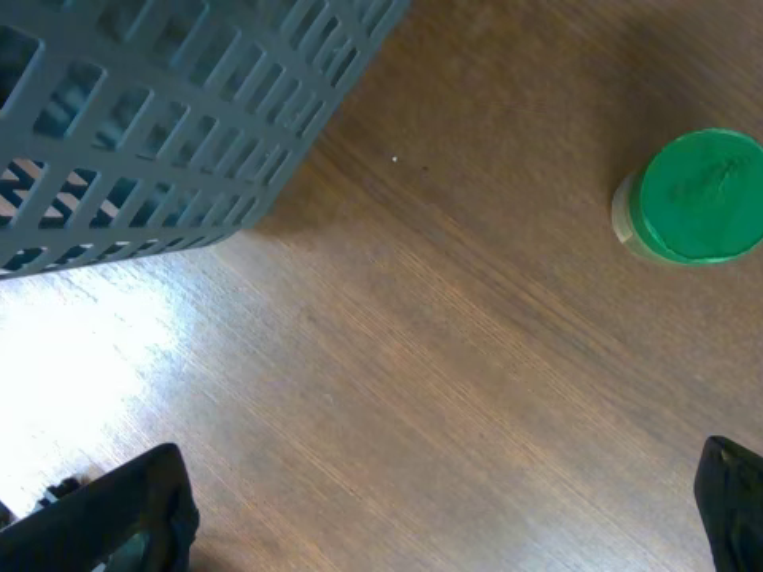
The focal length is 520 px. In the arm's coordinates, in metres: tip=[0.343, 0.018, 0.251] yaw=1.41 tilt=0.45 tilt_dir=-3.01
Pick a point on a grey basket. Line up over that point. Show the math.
Grey basket: pixel (132, 118)
Going straight down, the gripper lands at: (498, 328)
Gap right in the image ≈ -0.124 m
Gap up in the image ≈ 0.091 m
Image right, in the arm's axes = (cos(yaw), sin(yaw)) = (cos(1.41), sin(1.41)) = (0.160, 0.987)
Image up, in the arm's axes = (-sin(yaw), cos(yaw)) = (-0.987, 0.160)
Move = gap right × image right + gap up × image up = -0.124 × (0.160, 0.987) + 0.091 × (-0.987, 0.160) = (-0.110, -0.108) m
Goal = tip + move = (0.343, 0.018) + (-0.110, -0.108) = (0.233, -0.090) m
Length of the move = √((-0.110)² + (-0.108)²) = 0.154 m
Lined up to begin with (within 0.02 m)? 0.154 ≥ 0.02, so no
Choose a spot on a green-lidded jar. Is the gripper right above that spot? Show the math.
Green-lidded jar: pixel (697, 205)
Going straight down, the gripper lands at: (498, 328)
Gap right in the image ≈ 0.100 m
Gap up in the image ≈ 0.072 m
Image right, in the arm's axes = (cos(yaw), sin(yaw)) = (cos(1.41), sin(1.41)) = (0.160, 0.987)
Image up, in the arm's axes = (-sin(yaw), cos(yaw)) = (-0.987, 0.160)
Move = gap right × image right + gap up × image up = 0.100 × (0.160, 0.987) + 0.072 × (-0.987, 0.160) = (-0.055, 0.110) m
Goal = tip + move = (0.343, 0.018) + (-0.055, 0.110) = (0.288, 0.128) m
Length of the move = √((-0.055)² + 0.110²) = 0.123 m
Lined up (within 0.02 m)? 0.123 ≥ 0.02, so no
